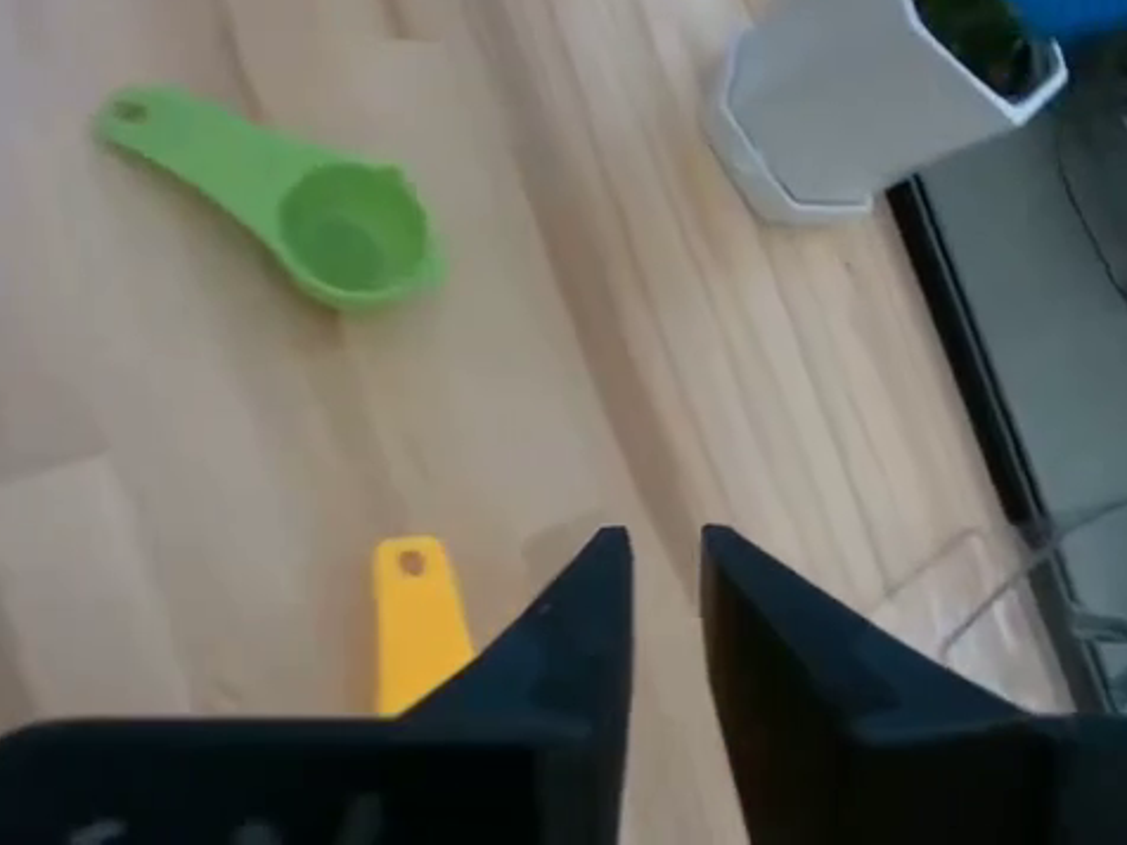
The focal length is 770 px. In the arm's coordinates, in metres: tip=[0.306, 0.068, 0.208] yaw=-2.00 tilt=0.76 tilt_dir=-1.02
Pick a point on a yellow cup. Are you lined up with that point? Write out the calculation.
Yellow cup: pixel (413, 618)
Spot straight below the gripper: (368, 594)
Error right in the picture ≈ 0.016 m
Error up in the picture ≈ -0.008 m
Picture right, in the arm's axes = (cos(yaw), sin(yaw)) = (cos(-2.00), sin(-2.00)) = (-0.416, -0.909)
Picture up, in the arm's axes = (-sin(yaw), cos(yaw)) = (0.909, -0.416)
Move = error right × picture right + error up × picture up = 0.016 × (-0.416, -0.909) + (-0.008) × (0.909, -0.416) = (-0.014, -0.011) m
New position = tip + move = (0.306, 0.068) + (-0.014, -0.011) = (0.292, 0.057) m
Length of the move = √((-0.014)² + (-0.011)²) = 0.018 m
Lined up (within 0.02 m)? 0.018 < 0.02, so yes
